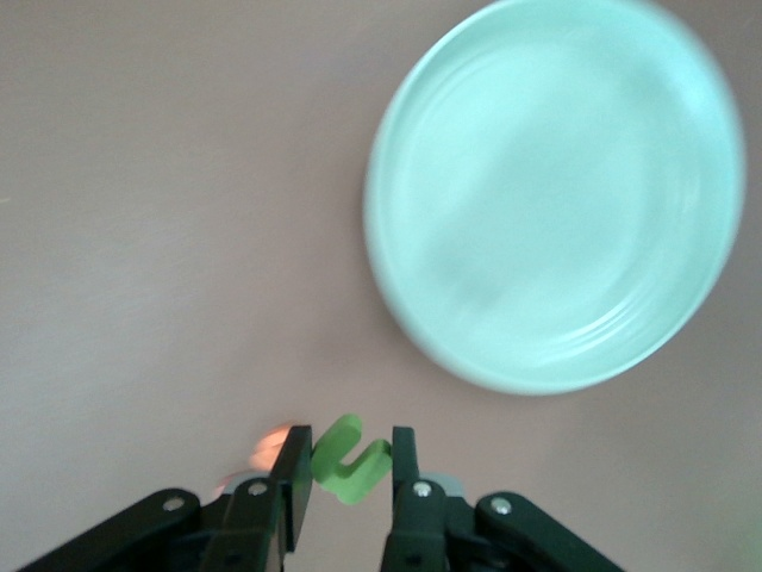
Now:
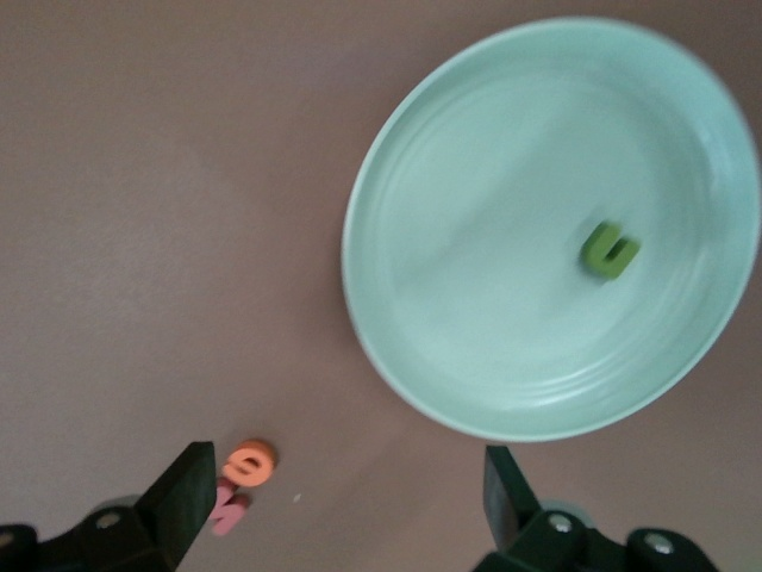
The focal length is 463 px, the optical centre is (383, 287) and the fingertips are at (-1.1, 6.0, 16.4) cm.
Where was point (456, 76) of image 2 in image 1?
[461, 45]
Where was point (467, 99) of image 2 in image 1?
[470, 68]
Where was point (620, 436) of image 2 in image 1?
[641, 382]
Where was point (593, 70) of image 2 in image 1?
[577, 37]
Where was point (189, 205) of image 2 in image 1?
[215, 184]
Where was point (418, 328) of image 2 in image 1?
[446, 291]
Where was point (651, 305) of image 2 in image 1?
[651, 254]
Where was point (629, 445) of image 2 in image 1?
[649, 390]
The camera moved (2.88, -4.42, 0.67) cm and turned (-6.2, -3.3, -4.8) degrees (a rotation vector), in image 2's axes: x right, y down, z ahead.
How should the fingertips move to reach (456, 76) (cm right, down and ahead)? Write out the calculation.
Same point in image 1: (461, 45)
Lens distortion: small
With the camera's turn undone = (461, 45) rotated by (6.2, 3.3, 4.8) degrees = (519, -17)
Disparity in y = -17 - 76 = -93 px
Pixels from centre = -17 - 287 = -304 px
Depth = (focal length * move down - pixels from centre * move ahead) / disparity = (463 * (-4.42) - (-304) * 0.67) / (-93) = (-2046.46 - (-203.68)) / (-93) = -1842.78 / (-93) = 19.8 cm
Right of the camera = (x - centre x) * depth / focal length = (456 - 383) * 19.8 / 463 = 3.1 cm
Down from the camera = (y - centre y) * depth / focal length = (76 - 287) * 19.8 / 463 = -9.0 cm
From the fingertips = (right, down, depth) - fingertips = (3.1, -9.0, 19.8) - (-1.1, 6.0, 16.4) = (4.2, -15.0, 3.4) cm
If I closed now, would that point be between the fingertips? no
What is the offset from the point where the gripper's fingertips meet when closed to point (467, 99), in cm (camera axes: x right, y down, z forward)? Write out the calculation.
Same point in image 1: (470, 68)
Lens distortion: small
With the camera's turn undone = (470, 68) rotated by (6.2, 3.3, 4.8) degrees = (526, 9)
Disparity in y = 9 - 99 = -90 px
Pixels from centre = 9 - 287 = -278 px
Depth = (focal length * move down - pixels from centre * move ahead) / disparity = (463 * (-4.42) - (-278) * 0.67) / (-90) = (-2046.46 - (-186.26)) / (-90) = -1860.2 / (-90) = 20.7 cm
Right of the camera = (x - centre x) * depth / focal length = (467 - 383) * 20.7 / 463 = 3.8 cm
Down from the camera = (y - centre y) * depth / focal length = (99 - 287) * 20.7 / 463 = -8.4 cm
From the fingertips = (right, down, depth) - fingertips = (3.8, -8.4, 20.7) - (-1.1, 6.0, 16.4) = (4.9, -14.4, 4.3) cm
If I closed now, would that point be between the fingertips? no
